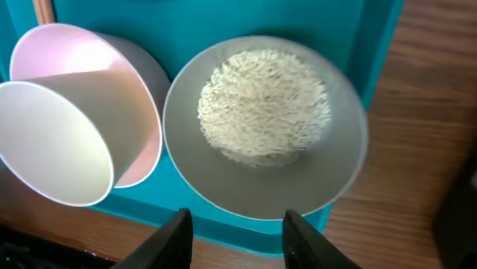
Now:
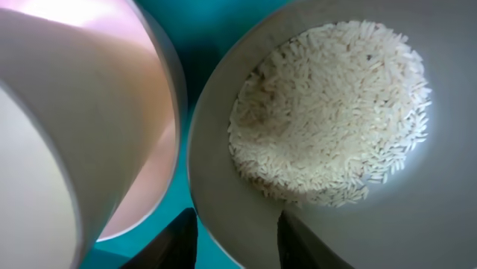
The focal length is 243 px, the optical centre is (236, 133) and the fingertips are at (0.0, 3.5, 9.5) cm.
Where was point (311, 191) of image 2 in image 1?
[258, 156]
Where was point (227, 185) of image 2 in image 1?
[202, 151]
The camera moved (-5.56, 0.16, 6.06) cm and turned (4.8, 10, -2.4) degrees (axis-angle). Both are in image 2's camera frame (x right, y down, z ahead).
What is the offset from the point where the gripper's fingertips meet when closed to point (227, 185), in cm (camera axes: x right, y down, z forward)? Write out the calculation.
Match in image 1: (202, 151)
Lens distortion: small
With the camera's turn undone = (202, 151) rotated by (-4.8, -10, 2.4) degrees = (155, 170)
Parallax in x = 155 - 227 = -72 px
Pixels from centre = 155 - 236 = -81 px
Depth = (focal length · move right - pixels from centre · move ahead) / parallax = (243 · (-5.56) - (-81) · 6.06) / (-72) = (-1351.08 - (-490.86)) / (-72) = -860.22 / (-72) = 11.9 cm
Right of the camera = (x - centre x) · depth / focal length = (227 - 236) · 11.9 / 243 = -0.4 cm
Down from the camera = (y - centre y) · depth / focal length = (185 - 133) · 11.9 / 243 = 2.5 cm
Offset = (right, down, depth) - fingertips = (-0.4, 2.5, 11.9) - (0.0, 3.5, 9.5) = (-0.4, -1.0, 2.4) cm
Between the fingers? no
